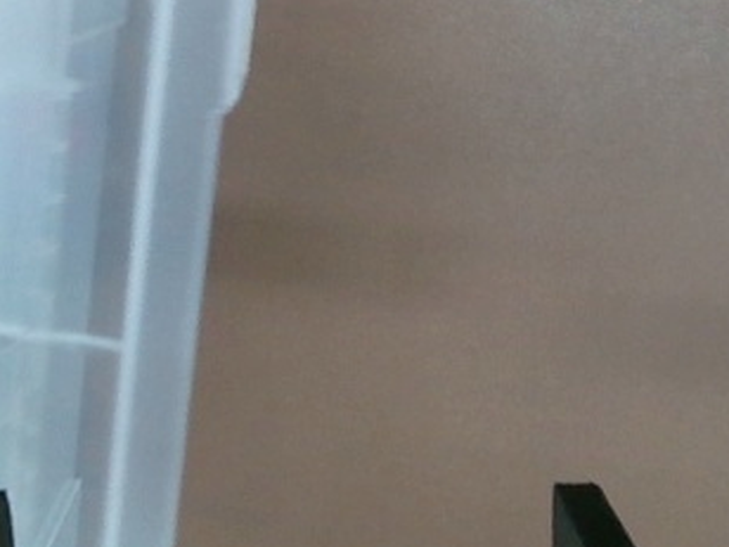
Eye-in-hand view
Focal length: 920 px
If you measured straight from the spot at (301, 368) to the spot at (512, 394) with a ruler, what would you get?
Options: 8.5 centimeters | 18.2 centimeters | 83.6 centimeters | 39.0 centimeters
8.5 centimeters
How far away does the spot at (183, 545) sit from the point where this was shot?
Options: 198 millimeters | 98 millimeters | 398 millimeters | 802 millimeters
398 millimeters
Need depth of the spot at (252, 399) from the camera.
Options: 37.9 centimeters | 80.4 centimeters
37.9 centimeters
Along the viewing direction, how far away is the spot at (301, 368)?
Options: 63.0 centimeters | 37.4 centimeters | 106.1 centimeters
37.4 centimeters
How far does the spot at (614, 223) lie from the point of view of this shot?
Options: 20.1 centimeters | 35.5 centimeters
35.5 centimeters
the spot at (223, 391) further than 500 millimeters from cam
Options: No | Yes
No
